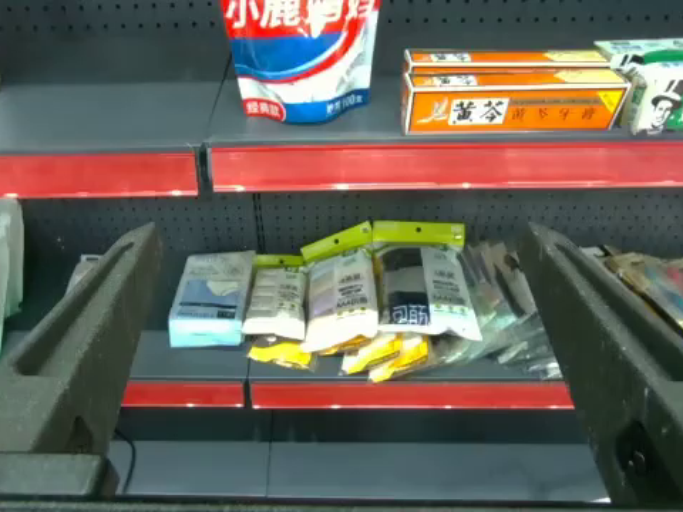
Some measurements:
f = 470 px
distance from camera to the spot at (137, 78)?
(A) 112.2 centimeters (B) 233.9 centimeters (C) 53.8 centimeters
(C) 53.8 centimeters
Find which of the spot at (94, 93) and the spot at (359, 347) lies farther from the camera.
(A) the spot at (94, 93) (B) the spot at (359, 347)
(B) the spot at (359, 347)
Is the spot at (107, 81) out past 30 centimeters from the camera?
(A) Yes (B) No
(A) Yes
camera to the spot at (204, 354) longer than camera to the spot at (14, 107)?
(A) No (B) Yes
(B) Yes
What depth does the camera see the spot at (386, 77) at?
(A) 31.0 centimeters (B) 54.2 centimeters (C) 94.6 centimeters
(B) 54.2 centimeters
